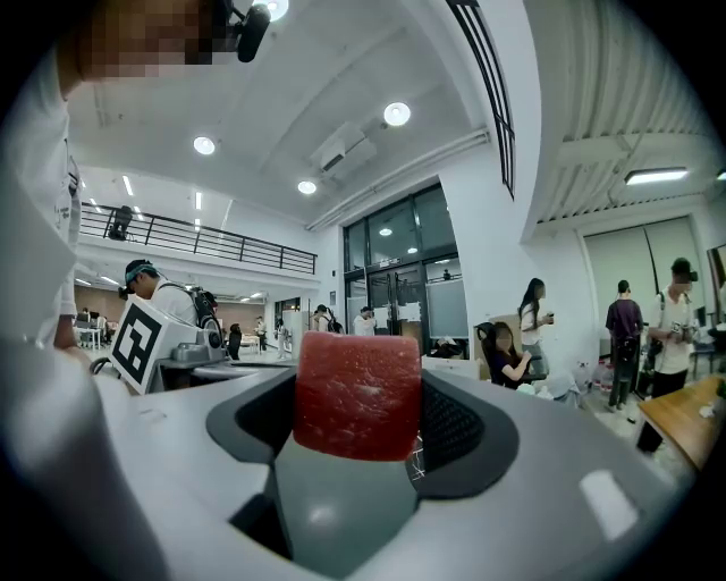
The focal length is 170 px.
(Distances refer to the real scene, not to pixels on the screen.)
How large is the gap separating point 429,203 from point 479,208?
145.2 centimetres

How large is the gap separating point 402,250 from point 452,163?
2.571 meters

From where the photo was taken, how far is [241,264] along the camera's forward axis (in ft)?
13.974

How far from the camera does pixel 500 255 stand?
2660mm

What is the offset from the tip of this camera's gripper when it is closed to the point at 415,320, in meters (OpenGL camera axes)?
(1.362, -0.785, -3.905)

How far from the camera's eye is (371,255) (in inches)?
207.03

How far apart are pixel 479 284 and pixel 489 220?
4.273 feet

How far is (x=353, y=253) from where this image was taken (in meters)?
5.762

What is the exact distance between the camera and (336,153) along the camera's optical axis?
3.277 m

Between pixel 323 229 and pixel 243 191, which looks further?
pixel 323 229

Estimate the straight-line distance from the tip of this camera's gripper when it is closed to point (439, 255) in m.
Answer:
4.122

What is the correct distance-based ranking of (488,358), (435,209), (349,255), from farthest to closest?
(349,255) → (435,209) → (488,358)

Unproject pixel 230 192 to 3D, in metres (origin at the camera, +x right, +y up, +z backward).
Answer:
(-3.872, 2.817, -4.041)

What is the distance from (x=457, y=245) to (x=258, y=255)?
17.779 feet

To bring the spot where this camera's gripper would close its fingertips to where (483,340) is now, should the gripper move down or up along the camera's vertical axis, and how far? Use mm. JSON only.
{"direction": "down", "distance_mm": 485}

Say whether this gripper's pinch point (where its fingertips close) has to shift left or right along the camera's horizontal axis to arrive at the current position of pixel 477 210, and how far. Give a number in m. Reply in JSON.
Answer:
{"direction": "right", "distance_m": 2.437}

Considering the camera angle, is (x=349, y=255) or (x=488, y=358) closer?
(x=488, y=358)

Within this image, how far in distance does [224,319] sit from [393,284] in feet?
26.813

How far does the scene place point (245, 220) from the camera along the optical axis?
181.22 inches

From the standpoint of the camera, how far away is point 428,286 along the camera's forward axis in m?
3.937

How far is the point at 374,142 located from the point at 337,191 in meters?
2.210

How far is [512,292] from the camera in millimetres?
2482

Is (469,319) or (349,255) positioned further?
(349,255)

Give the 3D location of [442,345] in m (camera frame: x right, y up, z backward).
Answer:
(1.578, -1.131, -2.979)

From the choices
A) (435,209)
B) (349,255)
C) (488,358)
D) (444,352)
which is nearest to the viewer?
(488,358)

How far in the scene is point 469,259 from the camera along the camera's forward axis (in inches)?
121.24

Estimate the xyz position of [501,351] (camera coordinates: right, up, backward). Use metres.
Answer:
(1.350, -0.619, -1.299)
